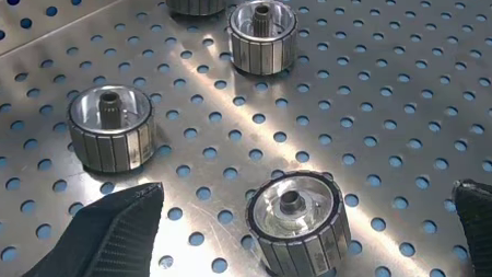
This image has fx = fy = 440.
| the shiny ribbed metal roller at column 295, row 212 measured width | 0.035 m |
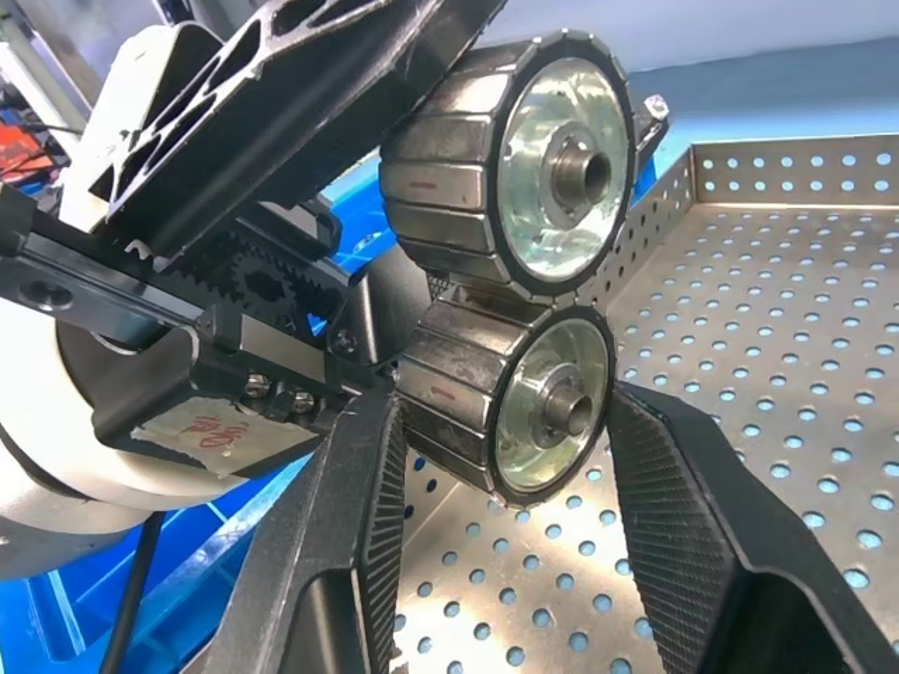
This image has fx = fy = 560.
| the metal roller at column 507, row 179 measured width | 0.041 m |
